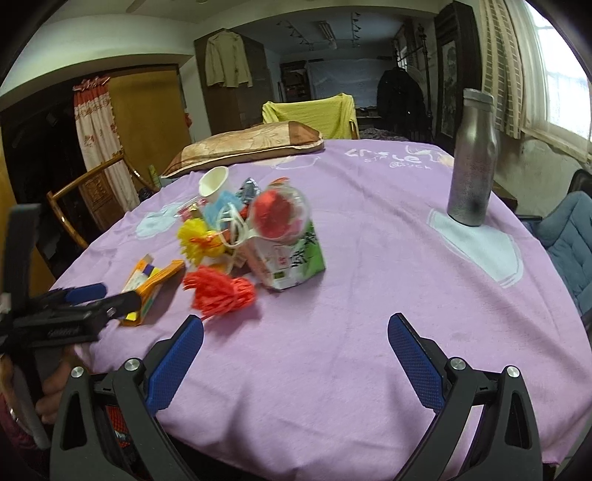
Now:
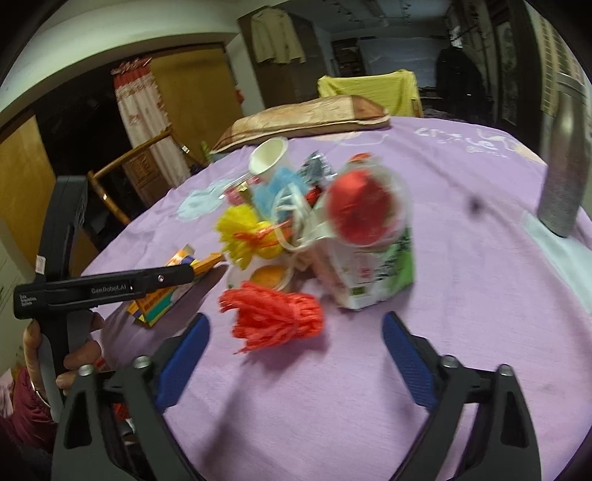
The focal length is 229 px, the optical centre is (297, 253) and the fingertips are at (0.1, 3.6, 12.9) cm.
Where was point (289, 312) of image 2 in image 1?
[230, 287]
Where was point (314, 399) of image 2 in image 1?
[254, 350]
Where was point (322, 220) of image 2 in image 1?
[251, 227]
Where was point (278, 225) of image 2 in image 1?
[221, 232]
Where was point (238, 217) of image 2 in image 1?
[193, 227]
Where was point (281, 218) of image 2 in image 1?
[223, 227]
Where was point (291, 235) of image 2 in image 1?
[230, 238]
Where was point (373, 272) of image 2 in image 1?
[288, 260]
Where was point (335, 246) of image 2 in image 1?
[259, 242]
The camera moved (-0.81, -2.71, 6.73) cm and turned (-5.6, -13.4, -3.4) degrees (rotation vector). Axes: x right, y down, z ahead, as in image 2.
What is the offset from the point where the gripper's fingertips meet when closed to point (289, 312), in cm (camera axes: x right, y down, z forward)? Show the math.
In image 1: (230, 287)
Lens distortion: small
With the camera's turn undone = (230, 287) rotated by (5.6, 13.4, 3.4) degrees = (285, 261)
Disparity in y = 261 - 312 = -51 px
Pixels from centre = 261 - 253 = 8 px
Depth = (focal length * move down - pixels from centre * move ahead) / disparity = (229 * (-2.71) - 8 * 6.73) / (-51) = (-620.59 - 53.84) / (-51) = -674.43 / (-51) = 13.2 cm
Right of the camera = (x - centre x) * depth / focal length = (289 - 297) * 13.2 / 229 = -0.5 cm
Down from the camera = (y - centre y) * depth / focal length = (312 - 253) * 13.2 / 229 = 3.4 cm
From the fingertips = (right, down, depth) - fingertips = (-0.5, 3.4, 13.2) - (0.1, 3.6, 12.9) = (-0.6, -0.2, 0.3) cm
If I closed now, would that point be between the fingertips? yes
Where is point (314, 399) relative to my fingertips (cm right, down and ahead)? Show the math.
In image 1: (254, 350)
Lens distortion: too large to triangulate
Estimated depth: about 11.9 cm
Right of the camera: about 1.0 cm
Down from the camera: about 9.0 cm
From the fingertips = (right, down, depth) - fingertips = (1.0, 9.0, 11.9) - (0.1, 3.6, 12.9) = (0.9, 5.4, -1.0) cm
If I closed now, would that point be between the fingertips? no
